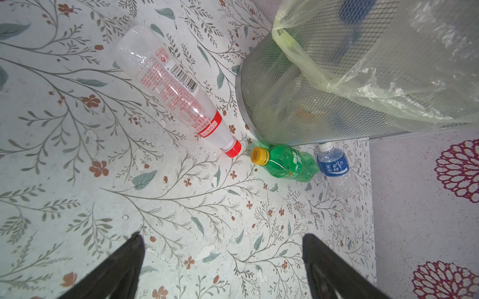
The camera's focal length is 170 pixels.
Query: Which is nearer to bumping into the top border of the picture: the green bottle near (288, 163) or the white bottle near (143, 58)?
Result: The white bottle.
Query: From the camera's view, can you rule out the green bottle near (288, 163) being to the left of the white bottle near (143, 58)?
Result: Yes.
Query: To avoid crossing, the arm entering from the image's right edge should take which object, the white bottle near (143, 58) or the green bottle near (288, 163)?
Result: The green bottle.
